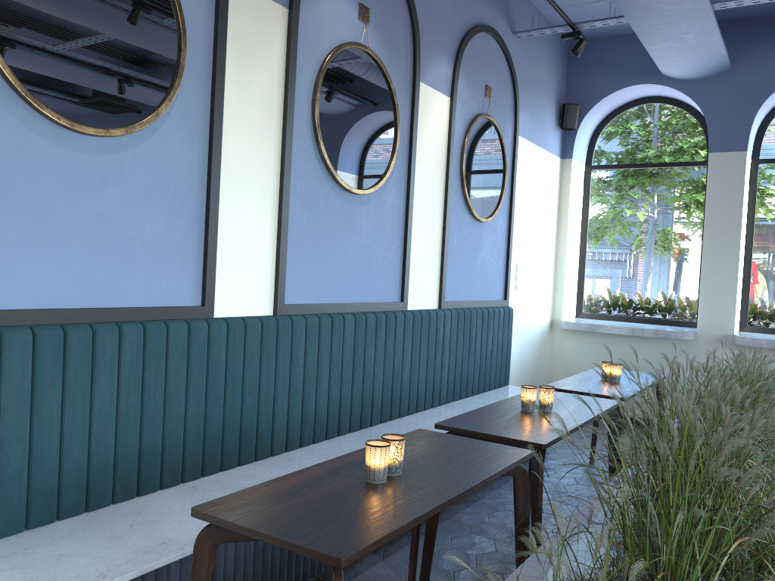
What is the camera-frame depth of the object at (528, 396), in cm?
331.3
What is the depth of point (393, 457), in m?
2.119
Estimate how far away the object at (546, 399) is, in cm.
334.0
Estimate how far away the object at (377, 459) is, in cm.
207.3
